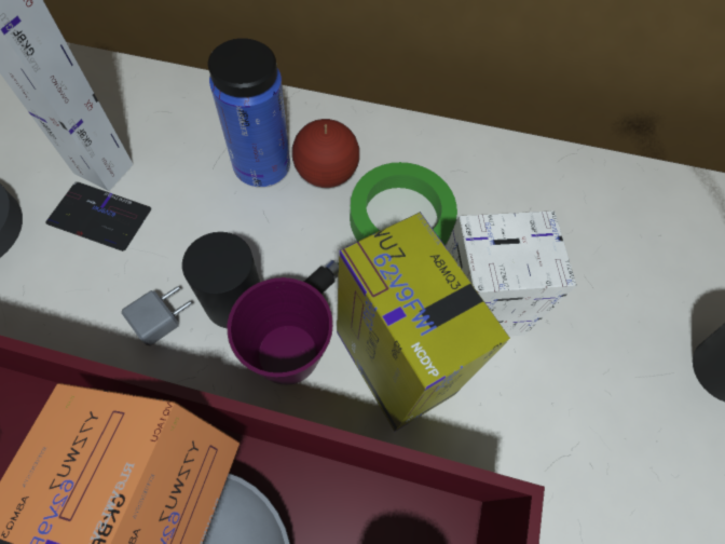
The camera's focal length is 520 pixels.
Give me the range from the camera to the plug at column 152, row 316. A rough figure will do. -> That's 46 cm.
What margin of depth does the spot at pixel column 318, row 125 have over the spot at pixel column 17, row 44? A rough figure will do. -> 13 cm farther.
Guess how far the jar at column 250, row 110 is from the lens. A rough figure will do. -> The jar at column 250, row 110 sits about 44 cm away.
